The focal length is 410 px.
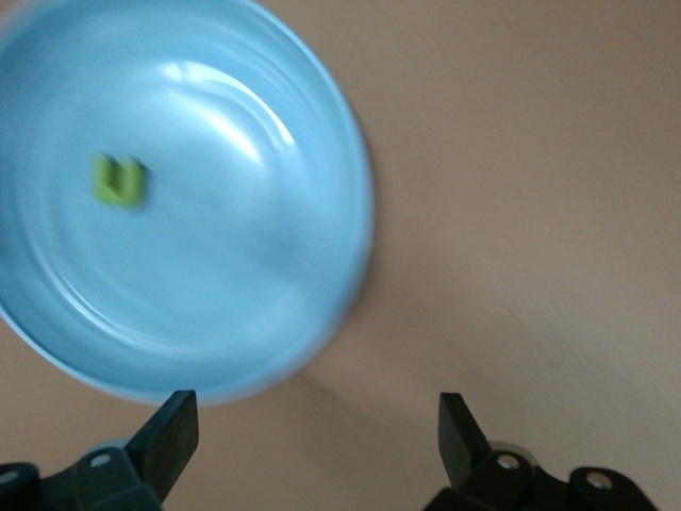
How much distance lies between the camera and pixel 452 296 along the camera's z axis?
0.221m

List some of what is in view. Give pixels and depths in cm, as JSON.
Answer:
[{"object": "blue plate", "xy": [319, 128], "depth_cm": 19.5}]

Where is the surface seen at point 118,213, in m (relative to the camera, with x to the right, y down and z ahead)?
(-0.118, -0.024, 0.214)

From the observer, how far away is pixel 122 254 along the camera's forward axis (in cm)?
21.7

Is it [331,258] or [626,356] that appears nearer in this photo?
[331,258]

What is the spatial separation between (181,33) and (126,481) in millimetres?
188

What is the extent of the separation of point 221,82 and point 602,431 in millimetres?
278

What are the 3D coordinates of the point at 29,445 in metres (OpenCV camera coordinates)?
(-0.189, 0.112, 0.247)

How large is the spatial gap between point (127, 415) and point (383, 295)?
167 millimetres

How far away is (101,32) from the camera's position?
0.192 meters

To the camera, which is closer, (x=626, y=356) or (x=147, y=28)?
(x=147, y=28)

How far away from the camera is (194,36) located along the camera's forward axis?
0.633ft

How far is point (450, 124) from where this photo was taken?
206 millimetres

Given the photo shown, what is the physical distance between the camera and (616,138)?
0.672 ft

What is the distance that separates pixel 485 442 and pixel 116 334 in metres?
0.192

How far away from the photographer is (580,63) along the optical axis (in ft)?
0.655

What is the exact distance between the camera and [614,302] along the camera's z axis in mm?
219

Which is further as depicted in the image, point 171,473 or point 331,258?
point 331,258
